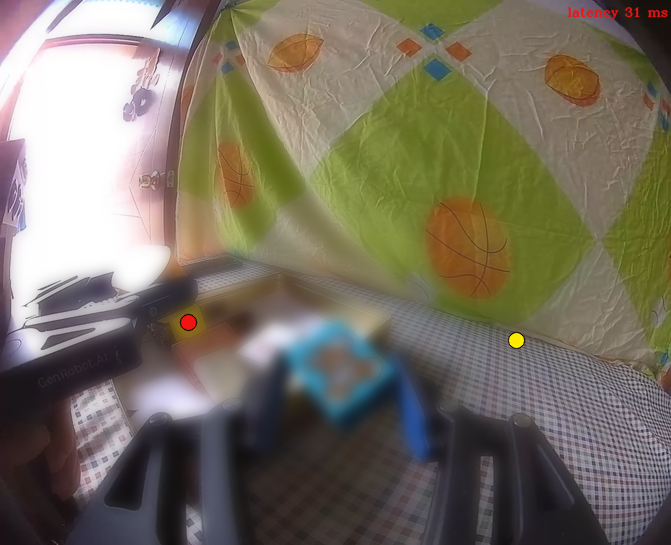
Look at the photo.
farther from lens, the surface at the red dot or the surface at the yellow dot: surface at the yellow dot
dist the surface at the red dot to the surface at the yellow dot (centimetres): 48
